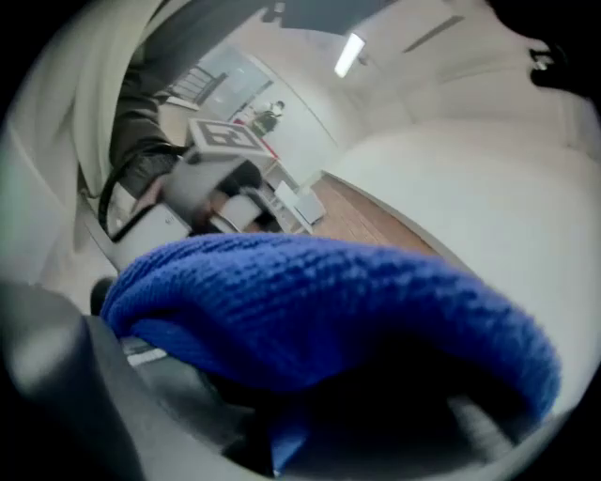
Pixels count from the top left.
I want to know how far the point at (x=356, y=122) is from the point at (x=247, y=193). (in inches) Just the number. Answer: 169.9
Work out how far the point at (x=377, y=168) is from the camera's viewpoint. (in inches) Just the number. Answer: 53.7
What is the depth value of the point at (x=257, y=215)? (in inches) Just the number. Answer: 4.7
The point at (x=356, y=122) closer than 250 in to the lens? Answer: yes
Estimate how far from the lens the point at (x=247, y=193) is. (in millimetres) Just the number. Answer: 118
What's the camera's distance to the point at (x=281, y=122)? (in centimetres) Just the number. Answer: 285.6
